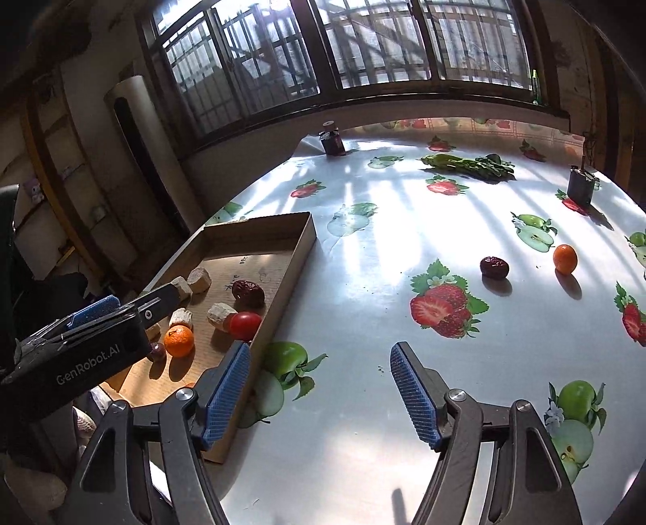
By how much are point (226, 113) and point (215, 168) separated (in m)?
0.468

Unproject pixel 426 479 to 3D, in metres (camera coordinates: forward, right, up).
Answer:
(0.109, 0.070, -0.129)

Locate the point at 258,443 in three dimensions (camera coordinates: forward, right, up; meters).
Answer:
(0.157, -0.047, -0.127)

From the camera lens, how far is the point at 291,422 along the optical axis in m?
0.166

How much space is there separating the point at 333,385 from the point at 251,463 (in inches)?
3.63

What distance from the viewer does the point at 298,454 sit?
5.74 inches

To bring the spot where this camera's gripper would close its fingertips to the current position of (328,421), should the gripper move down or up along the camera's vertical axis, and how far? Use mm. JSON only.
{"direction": "down", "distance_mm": 68}

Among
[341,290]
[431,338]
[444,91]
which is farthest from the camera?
[444,91]

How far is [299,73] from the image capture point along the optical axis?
3.724 feet

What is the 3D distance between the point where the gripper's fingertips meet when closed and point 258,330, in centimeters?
8.3

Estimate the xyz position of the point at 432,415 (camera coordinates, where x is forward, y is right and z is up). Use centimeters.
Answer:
(6.6, 3.7, -4.5)

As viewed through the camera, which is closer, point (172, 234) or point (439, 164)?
point (439, 164)

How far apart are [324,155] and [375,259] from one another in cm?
51.0

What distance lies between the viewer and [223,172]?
1677 mm

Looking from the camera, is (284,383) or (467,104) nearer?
(284,383)

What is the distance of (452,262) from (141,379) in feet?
1.258

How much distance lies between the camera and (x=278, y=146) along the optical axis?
1.397 meters

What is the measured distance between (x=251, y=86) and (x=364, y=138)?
50.29 inches

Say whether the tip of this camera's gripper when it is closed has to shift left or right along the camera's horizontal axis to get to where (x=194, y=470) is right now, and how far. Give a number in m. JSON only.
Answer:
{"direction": "left", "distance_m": 0.033}

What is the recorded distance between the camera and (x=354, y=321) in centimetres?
22.3

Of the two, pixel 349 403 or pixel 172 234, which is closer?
pixel 349 403

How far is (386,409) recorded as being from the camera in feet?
0.511

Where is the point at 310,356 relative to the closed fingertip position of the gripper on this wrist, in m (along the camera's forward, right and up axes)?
(0.078, -0.008, -0.030)

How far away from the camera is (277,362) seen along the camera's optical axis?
0.210m

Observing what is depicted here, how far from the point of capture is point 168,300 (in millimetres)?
137

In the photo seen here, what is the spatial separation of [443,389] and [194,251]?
399 mm

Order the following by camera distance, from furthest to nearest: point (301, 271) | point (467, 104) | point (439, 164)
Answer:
point (467, 104) → point (439, 164) → point (301, 271)
